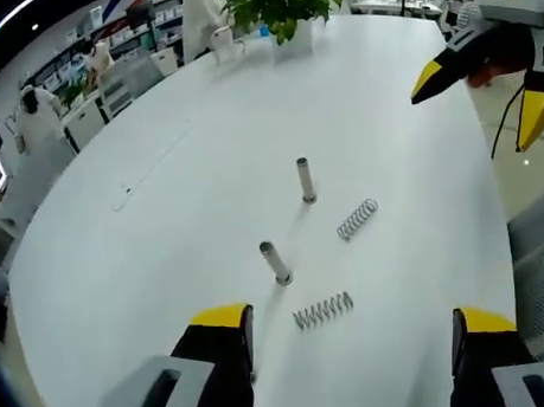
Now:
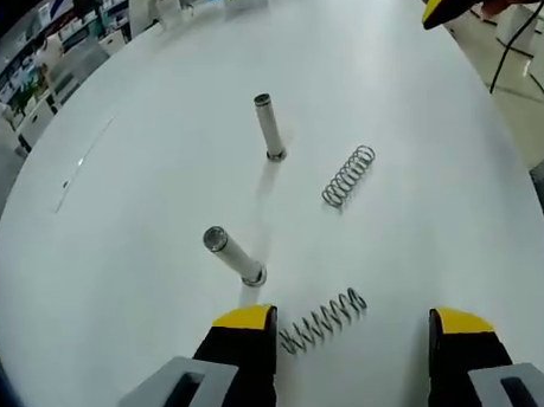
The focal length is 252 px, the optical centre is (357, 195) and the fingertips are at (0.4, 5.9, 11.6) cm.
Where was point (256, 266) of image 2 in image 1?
[286, 271]
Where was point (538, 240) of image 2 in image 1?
[504, 281]
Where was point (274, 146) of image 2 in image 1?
[308, 192]
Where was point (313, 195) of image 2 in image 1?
[331, 230]
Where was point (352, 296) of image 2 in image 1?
[345, 297]
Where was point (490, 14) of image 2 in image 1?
[476, 85]
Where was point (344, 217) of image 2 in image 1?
[351, 247]
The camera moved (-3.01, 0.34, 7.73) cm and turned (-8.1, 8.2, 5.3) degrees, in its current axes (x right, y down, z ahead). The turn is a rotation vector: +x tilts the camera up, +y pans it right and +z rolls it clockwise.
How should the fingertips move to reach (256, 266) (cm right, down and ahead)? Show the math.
In image 1: (286, 271)
Lens distortion: large, but it mostly cancels out here
Without the rotation = (286, 271) rotated by (8.1, -8.2, -5.3) degrees = (254, 244)
Parallax in y = 244 − 266 = -22 px
Pixels from centre = 244 − 195 = 49 px
Depth = (focal length × move down − pixels from centre × move ahead) / parallax = (252 × 0.34 − 49 × 7.73) / (-22) = (85.68 − 378.77) / (-22) = -293.09 / (-22) = 13.3 cm
Right of the camera ≈ -5.8 cm
Down from the camera ≈ 4.1 cm
From the fingertips = (right, down, depth) − fingertips = (-5.8, 4.1, 13.3) − (0.4, 5.9, 11.6) = (-6.2, -1.8, 1.7) cm
Between the fingers? no
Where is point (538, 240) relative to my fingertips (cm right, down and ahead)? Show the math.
In image 1: (504, 281)
Lens distortion: too large to triangulate
Estimated depth ≈ 16.4 cm
Right of the camera ≈ 14.8 cm
Down from the camera ≈ 3.7 cm
From the fingertips = (right, down, depth) − fingertips = (14.8, 3.7, 16.4) − (0.4, 5.9, 11.6) = (14.4, -2.2, 4.8) cm
Between the fingers? no
